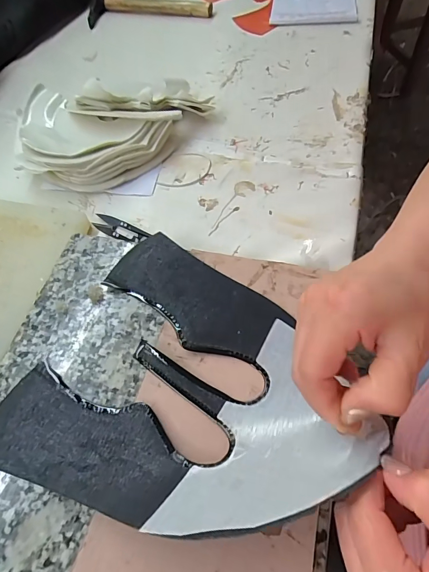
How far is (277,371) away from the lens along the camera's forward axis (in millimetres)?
283

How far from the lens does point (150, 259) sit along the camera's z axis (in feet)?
1.149

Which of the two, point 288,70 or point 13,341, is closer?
point 13,341

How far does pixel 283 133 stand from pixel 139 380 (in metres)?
0.365

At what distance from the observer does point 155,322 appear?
0.318 m

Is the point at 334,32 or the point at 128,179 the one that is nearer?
the point at 128,179

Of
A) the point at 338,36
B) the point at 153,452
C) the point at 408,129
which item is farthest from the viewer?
the point at 408,129

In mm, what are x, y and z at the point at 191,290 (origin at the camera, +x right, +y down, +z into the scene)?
(-21, 4, 329)

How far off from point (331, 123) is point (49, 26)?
1.781 ft

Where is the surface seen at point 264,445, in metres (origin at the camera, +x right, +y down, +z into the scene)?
(0.033, 0.107, 0.241)

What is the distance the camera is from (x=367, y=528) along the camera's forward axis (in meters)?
0.174

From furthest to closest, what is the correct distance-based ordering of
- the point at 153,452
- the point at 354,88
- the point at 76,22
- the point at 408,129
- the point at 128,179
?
the point at 408,129 → the point at 76,22 → the point at 354,88 → the point at 128,179 → the point at 153,452

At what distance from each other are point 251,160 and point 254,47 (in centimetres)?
27.4

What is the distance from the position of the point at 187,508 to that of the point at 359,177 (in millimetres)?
379

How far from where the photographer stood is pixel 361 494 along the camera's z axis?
0.610 ft

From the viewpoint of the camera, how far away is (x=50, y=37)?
25.67 inches

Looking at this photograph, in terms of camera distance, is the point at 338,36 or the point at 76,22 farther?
the point at 76,22

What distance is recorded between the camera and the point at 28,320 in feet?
1.079

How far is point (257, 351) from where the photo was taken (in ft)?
0.964

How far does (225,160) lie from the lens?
45.3 cm

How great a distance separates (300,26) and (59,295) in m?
0.604

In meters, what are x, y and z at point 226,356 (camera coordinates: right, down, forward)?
(0.010, 0.057, 0.295)

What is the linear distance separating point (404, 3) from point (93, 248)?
7.408 ft
